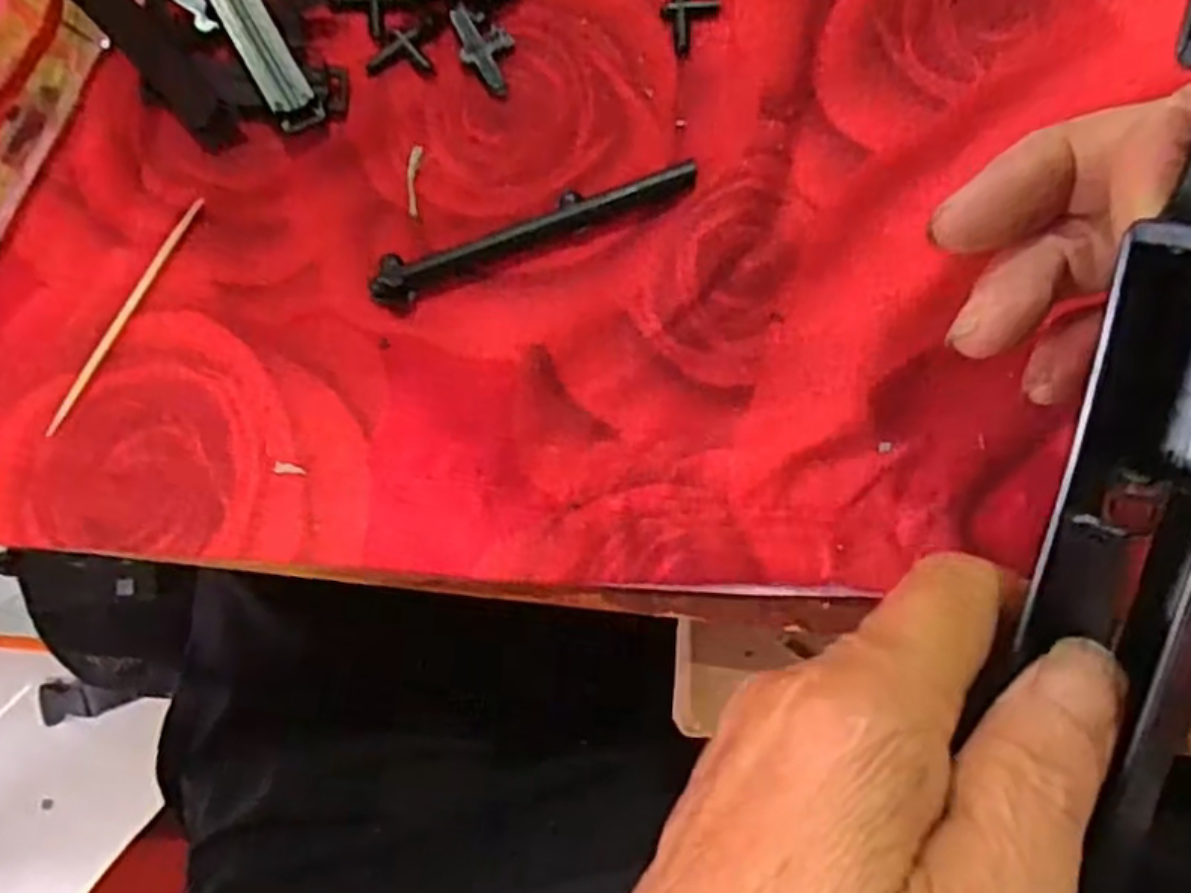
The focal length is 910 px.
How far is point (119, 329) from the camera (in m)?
0.204
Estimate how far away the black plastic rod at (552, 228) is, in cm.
21.5
